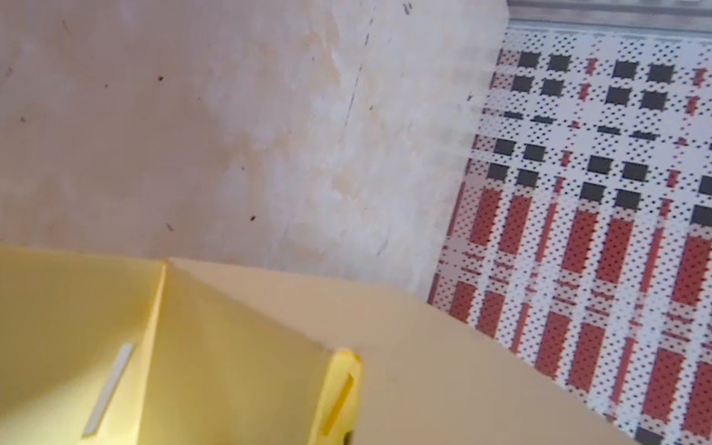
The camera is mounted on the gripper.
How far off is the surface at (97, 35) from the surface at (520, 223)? 64.1 centimeters
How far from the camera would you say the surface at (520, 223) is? 75.9 centimeters
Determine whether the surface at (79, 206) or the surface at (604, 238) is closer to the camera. the surface at (79, 206)
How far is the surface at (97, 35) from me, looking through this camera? 18.6 centimeters
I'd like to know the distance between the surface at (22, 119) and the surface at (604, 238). 67.7 centimeters
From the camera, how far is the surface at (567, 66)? 76.8 centimeters
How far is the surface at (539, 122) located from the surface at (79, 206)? 66.4 centimeters
